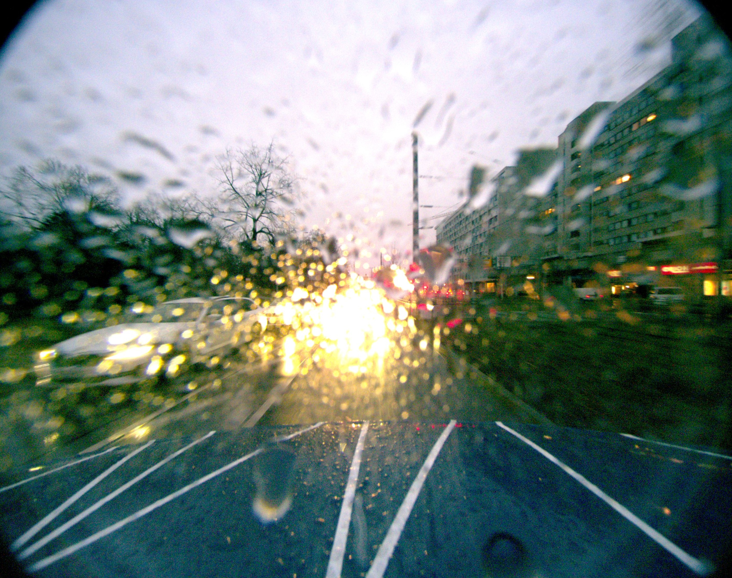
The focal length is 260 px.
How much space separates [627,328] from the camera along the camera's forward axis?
11.0 m

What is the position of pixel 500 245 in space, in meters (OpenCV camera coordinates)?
(22.23, -7.66, 42.85)

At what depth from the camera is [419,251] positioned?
42.3ft

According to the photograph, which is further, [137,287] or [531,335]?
[137,287]

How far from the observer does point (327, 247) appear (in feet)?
143

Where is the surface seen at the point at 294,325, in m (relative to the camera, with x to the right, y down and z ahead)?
(-3.11, 1.43, 10.98)

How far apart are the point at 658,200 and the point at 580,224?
12.9 m

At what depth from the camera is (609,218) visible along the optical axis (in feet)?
163

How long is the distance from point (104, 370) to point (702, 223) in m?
57.8

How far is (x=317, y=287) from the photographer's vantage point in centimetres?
4444

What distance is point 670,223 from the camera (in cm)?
3968

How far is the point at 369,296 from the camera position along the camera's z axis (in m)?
20.9

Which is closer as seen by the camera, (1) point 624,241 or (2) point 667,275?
(2) point 667,275

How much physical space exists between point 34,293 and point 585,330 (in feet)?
112

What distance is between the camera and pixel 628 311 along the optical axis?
17355 millimetres

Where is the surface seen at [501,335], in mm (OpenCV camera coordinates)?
(4861, 1593, 9356)

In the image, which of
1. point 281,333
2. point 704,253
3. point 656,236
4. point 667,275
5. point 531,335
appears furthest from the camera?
point 656,236

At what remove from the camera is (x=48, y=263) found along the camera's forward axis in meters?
18.2

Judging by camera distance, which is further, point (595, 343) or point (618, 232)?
point (618, 232)

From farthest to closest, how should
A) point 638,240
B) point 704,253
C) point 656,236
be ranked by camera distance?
point 638,240 > point 656,236 > point 704,253

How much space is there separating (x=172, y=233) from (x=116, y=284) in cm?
987

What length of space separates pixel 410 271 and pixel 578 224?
60169 mm

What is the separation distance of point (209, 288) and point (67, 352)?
7302 centimetres
